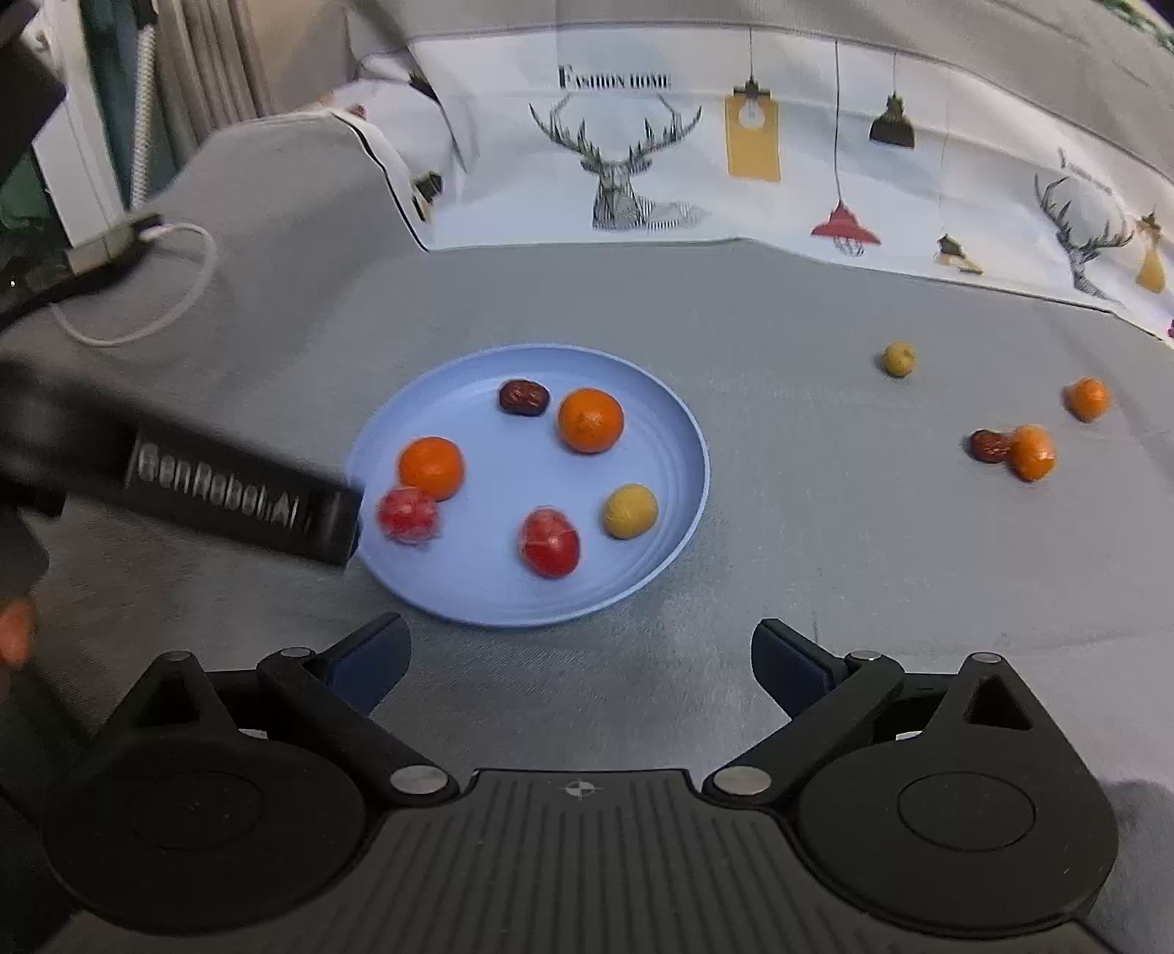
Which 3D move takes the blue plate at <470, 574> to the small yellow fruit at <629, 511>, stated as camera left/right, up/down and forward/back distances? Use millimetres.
right: 80 mm, up: 32 mm, forward: 1 mm
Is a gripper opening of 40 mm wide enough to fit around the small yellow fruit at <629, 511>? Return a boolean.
true
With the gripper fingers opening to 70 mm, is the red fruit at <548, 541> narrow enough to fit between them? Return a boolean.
true
